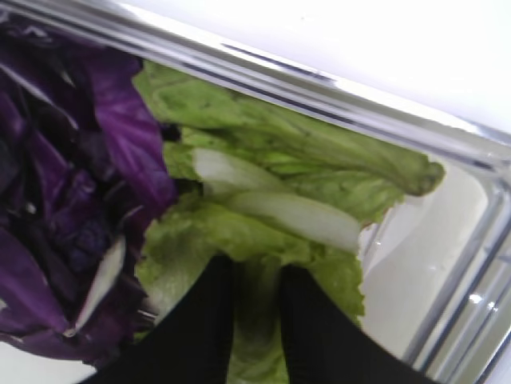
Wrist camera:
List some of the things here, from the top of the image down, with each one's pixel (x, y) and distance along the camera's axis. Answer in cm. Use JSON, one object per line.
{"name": "purple cabbage", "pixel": [82, 166], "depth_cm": 11.9}
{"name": "clear plastic container", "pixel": [436, 286], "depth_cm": 14.6}

